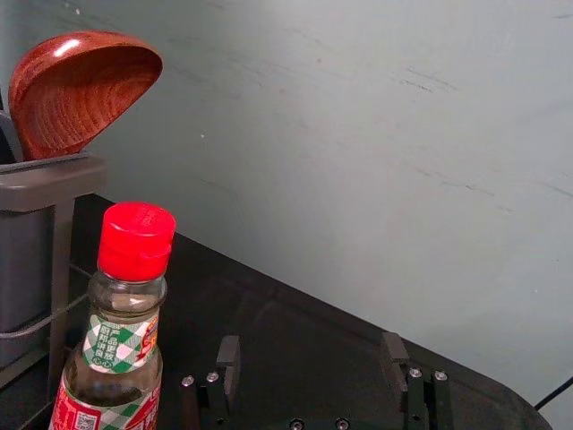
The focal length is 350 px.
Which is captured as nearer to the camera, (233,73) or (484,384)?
(484,384)

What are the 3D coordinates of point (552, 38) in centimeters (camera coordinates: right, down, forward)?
(38.6, -25.7, 50.6)

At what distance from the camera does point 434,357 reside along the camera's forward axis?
392 millimetres

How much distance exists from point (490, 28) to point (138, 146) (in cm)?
69.8

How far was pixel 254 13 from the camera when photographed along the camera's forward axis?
1.999 feet

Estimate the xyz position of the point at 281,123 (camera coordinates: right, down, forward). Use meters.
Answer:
(-0.008, -0.176, 0.670)

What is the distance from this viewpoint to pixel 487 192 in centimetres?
60.8

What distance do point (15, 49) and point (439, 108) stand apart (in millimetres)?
884

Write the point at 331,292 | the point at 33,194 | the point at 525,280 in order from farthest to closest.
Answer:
the point at 331,292, the point at 525,280, the point at 33,194

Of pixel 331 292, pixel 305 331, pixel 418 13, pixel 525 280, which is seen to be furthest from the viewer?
pixel 331 292

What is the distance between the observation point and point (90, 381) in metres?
0.169

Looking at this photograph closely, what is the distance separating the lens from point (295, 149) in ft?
2.235

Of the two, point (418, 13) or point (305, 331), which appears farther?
point (418, 13)

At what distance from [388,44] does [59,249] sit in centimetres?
56.5

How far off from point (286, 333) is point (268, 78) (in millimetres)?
474

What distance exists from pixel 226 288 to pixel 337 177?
1.224 ft

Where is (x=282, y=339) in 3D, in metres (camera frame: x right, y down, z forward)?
(-0.003, 0.120, 0.342)

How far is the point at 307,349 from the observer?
34.1 cm

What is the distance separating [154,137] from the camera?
0.764 m

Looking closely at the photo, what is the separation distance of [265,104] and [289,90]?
0.054m

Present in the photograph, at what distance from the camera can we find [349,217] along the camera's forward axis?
70.1 centimetres

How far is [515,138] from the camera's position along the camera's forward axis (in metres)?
0.565

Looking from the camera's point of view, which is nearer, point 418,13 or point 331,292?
point 418,13
